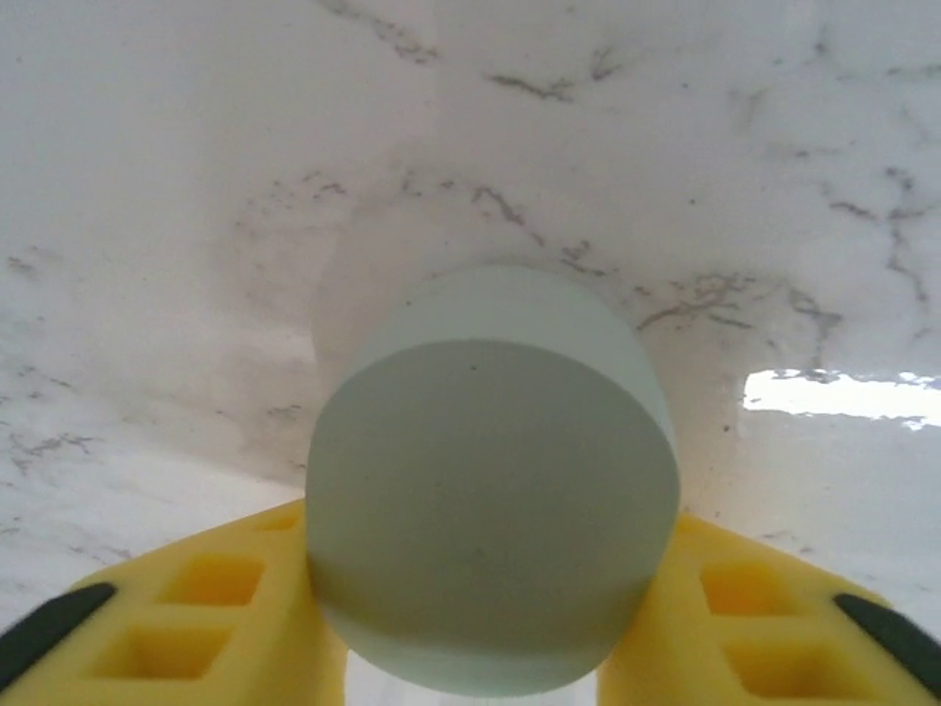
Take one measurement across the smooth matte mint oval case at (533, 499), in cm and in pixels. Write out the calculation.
Actual size: about 4.0 cm
Opposite edges: (322, 409), (662, 555)
Size in pixels = sqrt((662 - 322)^2 + (555 - 409)^2) = 370 px
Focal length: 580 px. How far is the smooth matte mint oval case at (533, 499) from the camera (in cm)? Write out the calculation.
Distance = focal length * actual size / size in pixels = 580 * 4.0 / 370 = 6.3 cm
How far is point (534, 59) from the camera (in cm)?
6.0
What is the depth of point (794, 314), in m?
0.071
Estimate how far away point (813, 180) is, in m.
0.063
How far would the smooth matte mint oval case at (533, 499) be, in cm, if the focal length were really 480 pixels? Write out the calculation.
Distance = focal length * actual size / size in pixels = 480 * 4.0 / 370 = 5.2 cm
